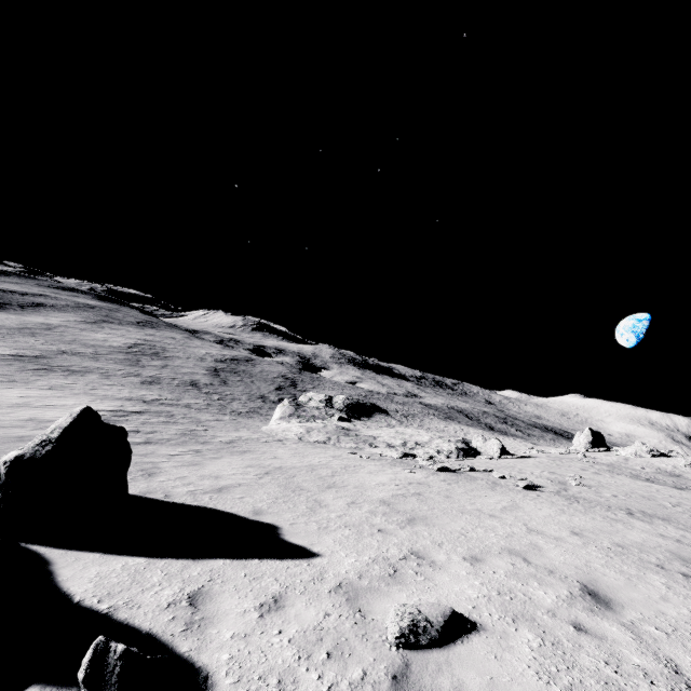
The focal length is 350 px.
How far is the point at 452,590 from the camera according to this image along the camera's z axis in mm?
5504

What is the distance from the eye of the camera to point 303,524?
26.9 ft

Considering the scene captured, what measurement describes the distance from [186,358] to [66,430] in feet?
254

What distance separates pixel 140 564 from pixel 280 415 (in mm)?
38489

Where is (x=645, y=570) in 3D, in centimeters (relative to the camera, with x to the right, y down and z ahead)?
(590, 443, 680)

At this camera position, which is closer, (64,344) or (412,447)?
(412,447)

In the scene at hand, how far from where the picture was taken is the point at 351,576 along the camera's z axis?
5758 millimetres

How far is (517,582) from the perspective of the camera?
233 inches

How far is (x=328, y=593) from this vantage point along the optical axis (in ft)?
16.9

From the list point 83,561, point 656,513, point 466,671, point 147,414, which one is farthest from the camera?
point 147,414

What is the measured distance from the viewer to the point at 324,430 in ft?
112

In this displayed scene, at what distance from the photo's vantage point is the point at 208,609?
455 cm

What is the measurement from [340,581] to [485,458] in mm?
28413

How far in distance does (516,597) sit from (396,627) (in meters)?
2.47

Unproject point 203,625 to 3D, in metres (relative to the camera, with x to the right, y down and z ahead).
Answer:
(-1.73, 3.42, 4.21)

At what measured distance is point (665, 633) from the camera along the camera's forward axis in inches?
183

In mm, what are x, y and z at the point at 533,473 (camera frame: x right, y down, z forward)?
(11017, 7481, 20203)

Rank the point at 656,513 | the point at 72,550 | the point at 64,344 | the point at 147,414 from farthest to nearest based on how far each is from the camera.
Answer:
the point at 64,344, the point at 147,414, the point at 656,513, the point at 72,550

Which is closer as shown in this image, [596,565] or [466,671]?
[466,671]

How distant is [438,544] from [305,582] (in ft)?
11.3

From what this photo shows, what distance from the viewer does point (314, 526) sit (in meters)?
8.12

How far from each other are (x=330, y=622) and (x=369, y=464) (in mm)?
15280

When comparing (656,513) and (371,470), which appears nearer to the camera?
(656,513)
